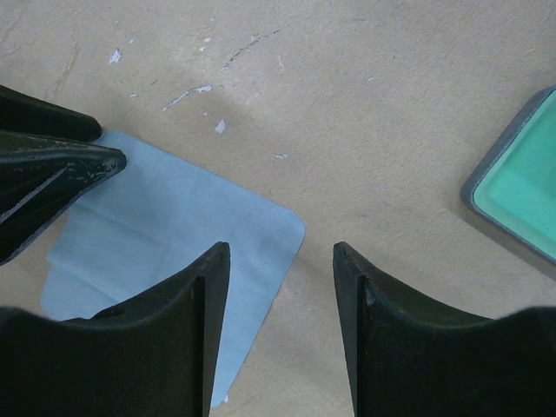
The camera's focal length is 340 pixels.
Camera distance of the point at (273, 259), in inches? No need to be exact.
8 inches
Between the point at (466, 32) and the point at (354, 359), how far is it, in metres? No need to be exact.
0.16 metres
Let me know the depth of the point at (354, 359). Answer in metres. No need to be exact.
0.11 metres
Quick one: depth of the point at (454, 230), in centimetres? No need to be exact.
18 centimetres
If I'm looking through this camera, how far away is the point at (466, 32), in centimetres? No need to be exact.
16 centimetres
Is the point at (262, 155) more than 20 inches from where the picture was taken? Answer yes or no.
No
